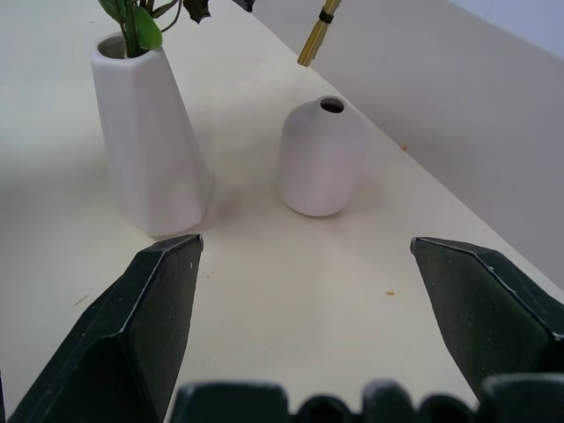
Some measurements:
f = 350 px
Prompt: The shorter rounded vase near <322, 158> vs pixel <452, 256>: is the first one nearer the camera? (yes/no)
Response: no

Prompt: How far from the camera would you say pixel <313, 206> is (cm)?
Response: 30.4

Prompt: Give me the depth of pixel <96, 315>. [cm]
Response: 6.0

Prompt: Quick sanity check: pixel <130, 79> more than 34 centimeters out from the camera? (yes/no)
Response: no

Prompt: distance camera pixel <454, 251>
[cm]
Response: 8.1

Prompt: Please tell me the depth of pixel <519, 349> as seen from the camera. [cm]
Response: 6.2

